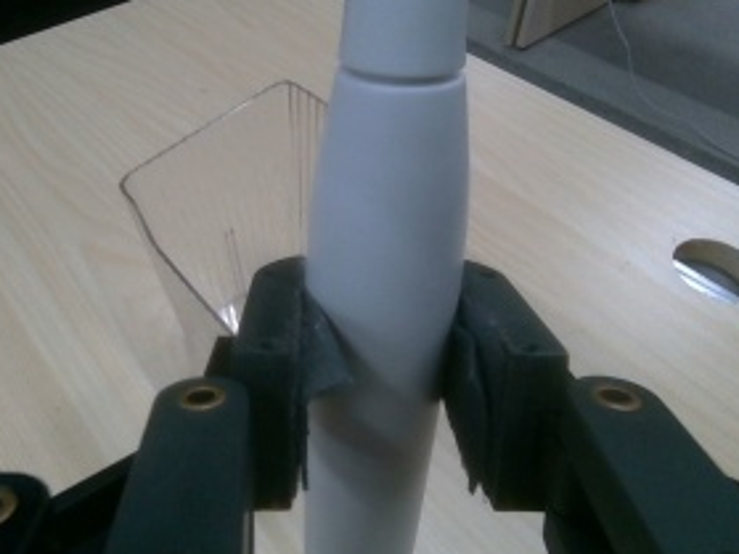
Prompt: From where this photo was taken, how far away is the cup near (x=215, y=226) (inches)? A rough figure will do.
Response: 11 in

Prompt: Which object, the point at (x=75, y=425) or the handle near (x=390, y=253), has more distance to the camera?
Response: the point at (x=75, y=425)

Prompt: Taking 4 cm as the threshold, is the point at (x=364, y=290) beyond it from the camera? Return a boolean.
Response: true

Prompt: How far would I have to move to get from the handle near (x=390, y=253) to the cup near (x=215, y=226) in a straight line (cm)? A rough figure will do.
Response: 21 cm

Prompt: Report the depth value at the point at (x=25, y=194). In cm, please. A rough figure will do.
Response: 37 cm

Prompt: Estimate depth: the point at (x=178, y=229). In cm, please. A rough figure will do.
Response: 26 cm

